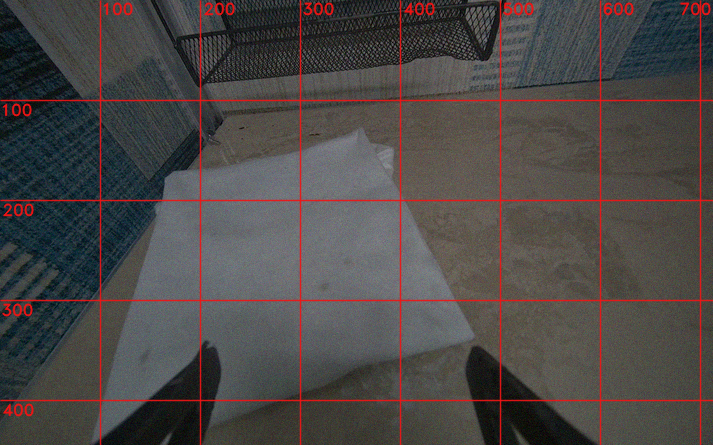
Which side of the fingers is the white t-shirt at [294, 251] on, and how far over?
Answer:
35 mm left
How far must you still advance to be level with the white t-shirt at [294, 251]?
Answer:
About 97 mm
